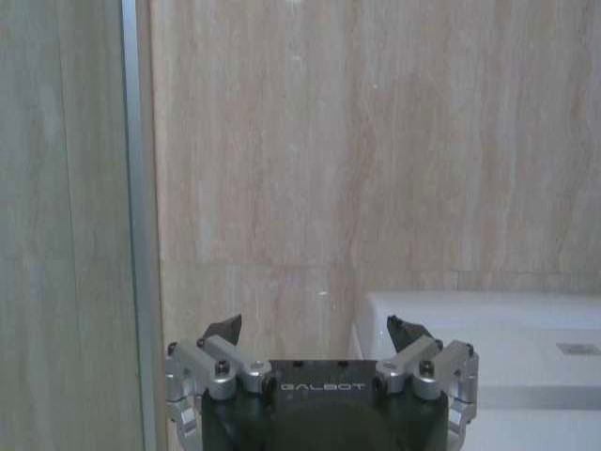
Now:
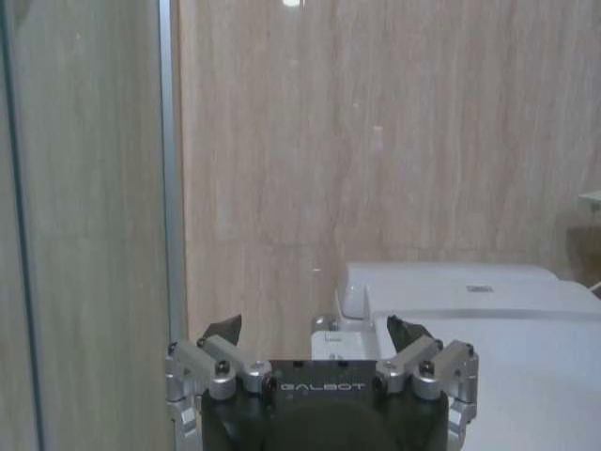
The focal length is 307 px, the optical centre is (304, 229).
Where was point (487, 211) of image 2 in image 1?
[549, 223]
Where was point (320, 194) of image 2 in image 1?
[333, 201]
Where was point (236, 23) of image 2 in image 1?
out of view
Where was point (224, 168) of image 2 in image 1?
[210, 167]
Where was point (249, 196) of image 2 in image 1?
[241, 204]
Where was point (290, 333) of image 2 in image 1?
hidden
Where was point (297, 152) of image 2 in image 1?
[303, 147]
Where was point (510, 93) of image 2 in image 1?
[582, 69]
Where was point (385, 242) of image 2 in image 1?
[416, 263]
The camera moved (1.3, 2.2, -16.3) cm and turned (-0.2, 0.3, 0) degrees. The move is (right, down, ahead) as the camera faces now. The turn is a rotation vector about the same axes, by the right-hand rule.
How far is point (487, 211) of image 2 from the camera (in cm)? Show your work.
Same point in image 1: (549, 223)
Lens distortion: small
With the camera's turn undone = (549, 223) rotated by (0.2, -0.3, 0) degrees = (546, 222)
Shift in x = 546 − 487 = 59 px
Pixels from centre = 546 − 304 = 242 px
Depth = (focal length × move right − pixels from centre × move ahead) ÷ shift = (307 × 1.3 − 242 × (-16.3)) ÷ 59 = (399.1 − (-3944.6)) ÷ 59 = 4343.7 ÷ 59 = 73.6 cm
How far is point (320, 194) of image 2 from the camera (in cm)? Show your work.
Same point in image 1: (333, 201)
Lens distortion: small, but non-square pixels can throw off triangulation
Depth by eye ≈ 73.2 cm
